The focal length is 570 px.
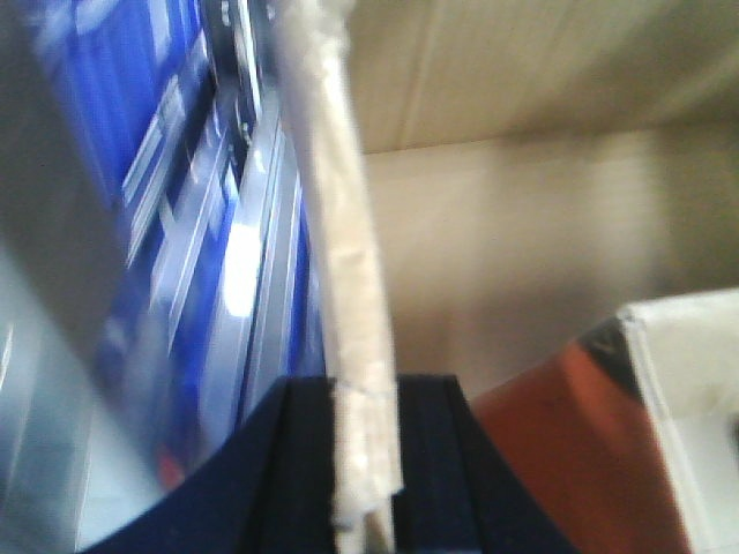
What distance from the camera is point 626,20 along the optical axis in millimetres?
263

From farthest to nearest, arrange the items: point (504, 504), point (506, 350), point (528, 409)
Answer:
point (506, 350)
point (528, 409)
point (504, 504)

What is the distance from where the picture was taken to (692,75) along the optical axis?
0.311 m

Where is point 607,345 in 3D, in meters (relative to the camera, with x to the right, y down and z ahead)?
(0.068, 0.025, 0.155)

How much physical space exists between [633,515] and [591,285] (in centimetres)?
18.6

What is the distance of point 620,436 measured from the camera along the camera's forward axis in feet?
0.489

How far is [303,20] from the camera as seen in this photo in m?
0.107

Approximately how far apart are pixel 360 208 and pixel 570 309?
235 millimetres

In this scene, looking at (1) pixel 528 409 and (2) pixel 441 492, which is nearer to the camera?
(2) pixel 441 492

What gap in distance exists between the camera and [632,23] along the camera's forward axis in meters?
0.265

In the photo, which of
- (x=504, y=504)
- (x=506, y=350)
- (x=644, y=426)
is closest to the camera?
(x=504, y=504)

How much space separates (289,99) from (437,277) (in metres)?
0.214

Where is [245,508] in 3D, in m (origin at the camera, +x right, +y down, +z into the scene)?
(-0.014, 0.032, 0.071)

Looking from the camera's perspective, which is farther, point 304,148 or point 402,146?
point 402,146

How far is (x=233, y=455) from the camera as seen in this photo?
8.3 centimetres

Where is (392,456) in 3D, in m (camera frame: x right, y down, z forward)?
(0.005, 0.029, 0.082)

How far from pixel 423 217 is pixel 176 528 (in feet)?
0.894

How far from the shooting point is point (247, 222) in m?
0.535

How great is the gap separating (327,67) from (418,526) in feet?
0.264

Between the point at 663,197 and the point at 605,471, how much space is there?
0.239 metres

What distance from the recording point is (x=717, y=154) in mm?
358

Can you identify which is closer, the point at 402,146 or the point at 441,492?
the point at 441,492

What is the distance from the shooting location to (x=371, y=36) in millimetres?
251
